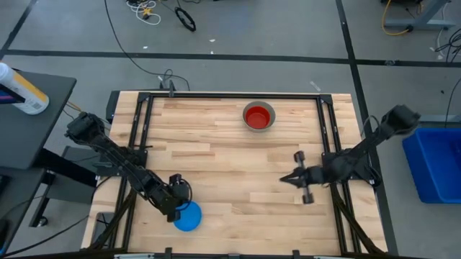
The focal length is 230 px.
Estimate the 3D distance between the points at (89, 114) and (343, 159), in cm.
81.4
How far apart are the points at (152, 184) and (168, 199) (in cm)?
9.7
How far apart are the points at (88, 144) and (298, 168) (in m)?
0.664
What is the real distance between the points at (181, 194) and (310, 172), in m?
0.461
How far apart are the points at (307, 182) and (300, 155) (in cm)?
9.4
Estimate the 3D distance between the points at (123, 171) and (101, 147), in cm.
10.0
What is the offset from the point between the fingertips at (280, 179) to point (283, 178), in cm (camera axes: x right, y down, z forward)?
0.9, -0.3, -0.3
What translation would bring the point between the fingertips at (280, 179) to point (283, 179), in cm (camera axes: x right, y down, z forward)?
0.9, -0.1, -0.6
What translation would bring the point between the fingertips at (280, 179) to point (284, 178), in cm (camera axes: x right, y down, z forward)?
1.1, -0.6, -0.5
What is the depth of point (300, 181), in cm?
77.6
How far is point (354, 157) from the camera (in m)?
0.796
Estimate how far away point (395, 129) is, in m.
0.761
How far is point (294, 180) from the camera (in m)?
0.786
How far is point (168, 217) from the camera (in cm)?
83.4
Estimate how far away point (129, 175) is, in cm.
72.7
